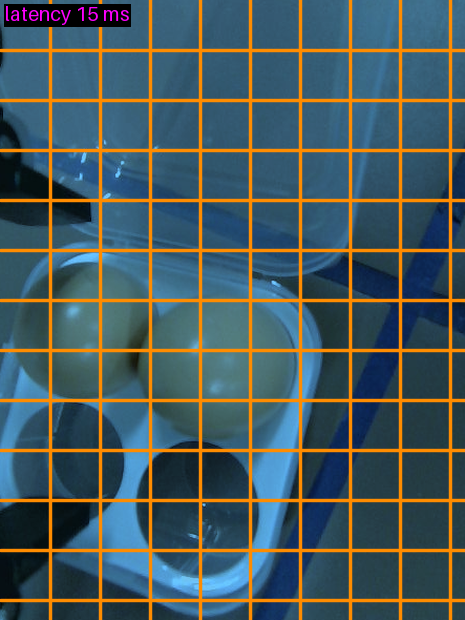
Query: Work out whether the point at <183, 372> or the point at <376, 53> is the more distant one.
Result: point at <376, 53>
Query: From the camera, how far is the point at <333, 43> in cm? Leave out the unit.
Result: 18.3
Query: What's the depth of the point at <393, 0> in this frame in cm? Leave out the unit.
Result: 18.1
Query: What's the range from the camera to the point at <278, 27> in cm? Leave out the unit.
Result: 18.8
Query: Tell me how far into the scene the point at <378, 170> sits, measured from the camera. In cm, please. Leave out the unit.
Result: 17.7
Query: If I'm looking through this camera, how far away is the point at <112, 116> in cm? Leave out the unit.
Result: 20.1
